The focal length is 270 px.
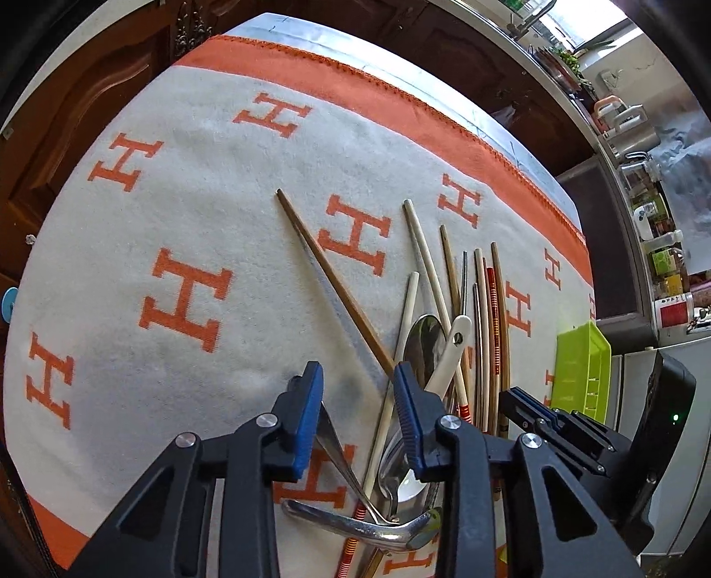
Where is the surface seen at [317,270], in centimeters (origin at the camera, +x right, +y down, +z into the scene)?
(-2.1, -1.8, 15.8)

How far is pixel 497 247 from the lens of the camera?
0.764 feet

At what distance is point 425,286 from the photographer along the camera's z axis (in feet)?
0.615

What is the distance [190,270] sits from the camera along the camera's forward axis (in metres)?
0.129

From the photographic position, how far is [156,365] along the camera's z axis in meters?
0.112

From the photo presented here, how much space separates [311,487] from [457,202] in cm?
24.6

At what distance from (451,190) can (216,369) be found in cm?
23.1

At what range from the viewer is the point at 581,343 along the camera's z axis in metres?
0.221

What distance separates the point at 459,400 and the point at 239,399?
0.439 feet

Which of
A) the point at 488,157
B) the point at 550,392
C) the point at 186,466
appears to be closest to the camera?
the point at 186,466

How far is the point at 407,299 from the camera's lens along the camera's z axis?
17.7 centimetres

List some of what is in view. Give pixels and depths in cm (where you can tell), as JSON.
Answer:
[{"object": "tray", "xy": [577, 369], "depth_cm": 21.6}, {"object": "orange-and-white cloth", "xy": [177, 199], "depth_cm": 13.1}, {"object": "metal spoon", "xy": [337, 457], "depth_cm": 13.6}, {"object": "white ceramic spoon", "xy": [449, 360], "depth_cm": 14.9}, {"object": "kettle", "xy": [623, 128]}, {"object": "brown chopstick", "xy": [329, 275], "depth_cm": 15.6}]

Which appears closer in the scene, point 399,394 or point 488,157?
point 399,394

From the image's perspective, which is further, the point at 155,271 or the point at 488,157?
the point at 488,157

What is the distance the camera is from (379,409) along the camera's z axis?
6.15 inches

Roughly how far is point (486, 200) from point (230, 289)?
9.66 inches

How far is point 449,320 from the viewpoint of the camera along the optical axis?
180 mm

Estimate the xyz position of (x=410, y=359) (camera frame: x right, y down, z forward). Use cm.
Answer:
(3.2, 3.2, 14.9)
